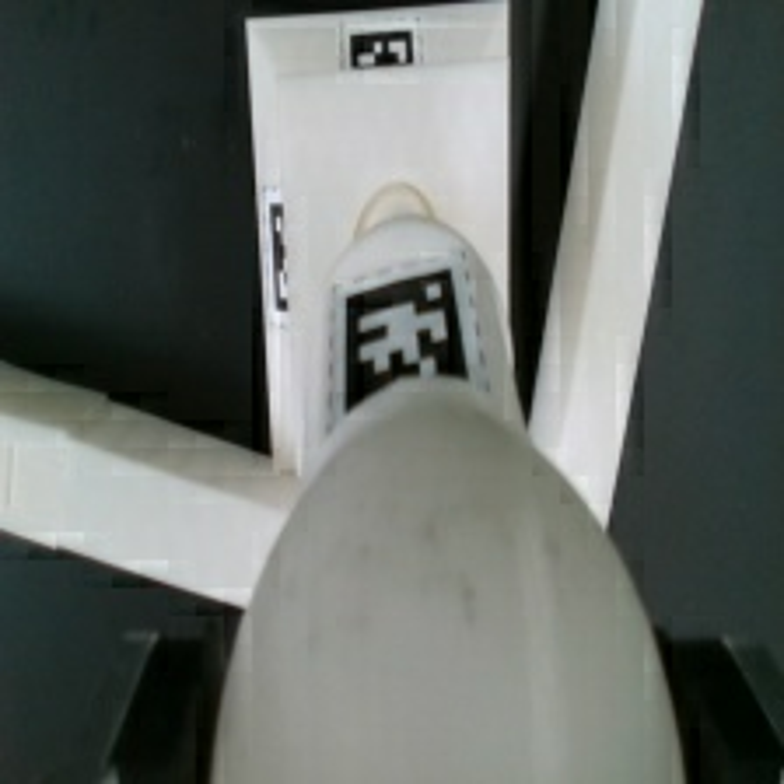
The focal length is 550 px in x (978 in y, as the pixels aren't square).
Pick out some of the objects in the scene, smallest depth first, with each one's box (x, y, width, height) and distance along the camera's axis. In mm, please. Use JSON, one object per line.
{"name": "white plastic beam", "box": [0, 364, 298, 242], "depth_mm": 169}
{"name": "white plastic beam", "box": [528, 0, 176, 525], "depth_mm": 171}

